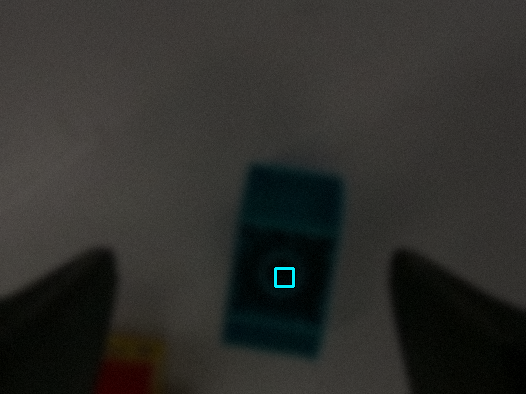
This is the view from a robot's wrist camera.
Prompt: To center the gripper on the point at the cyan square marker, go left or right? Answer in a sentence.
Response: Aligning the TCP with the point at the cyan square marker requires a shift to the right.

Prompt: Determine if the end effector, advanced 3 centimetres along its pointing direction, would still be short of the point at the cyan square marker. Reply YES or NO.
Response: NO

